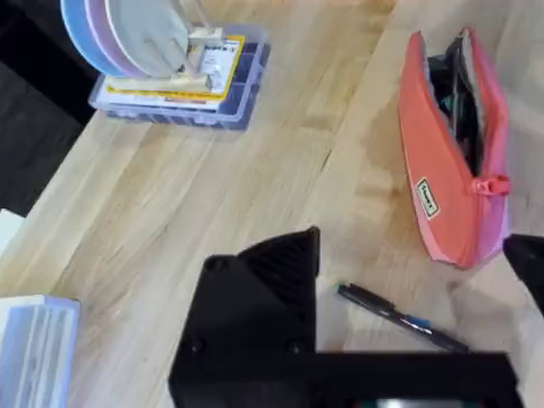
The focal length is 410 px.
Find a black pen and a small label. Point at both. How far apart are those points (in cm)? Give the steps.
Black pen: at (362, 296), depth ≈ 39.2 cm
Small label: at (430, 205), depth ≈ 38.3 cm
Difference in the image plane ≈ 10.6 cm
Depth difference = 39.2 − 38.3 = 0.9 cm
Total distance = √(difference in the image plane² + depth difference²) = √(10.6² + 0.9²) = 10.6 cm
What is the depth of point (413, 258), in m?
0.41
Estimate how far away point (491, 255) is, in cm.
39.6
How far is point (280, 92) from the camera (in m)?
0.50
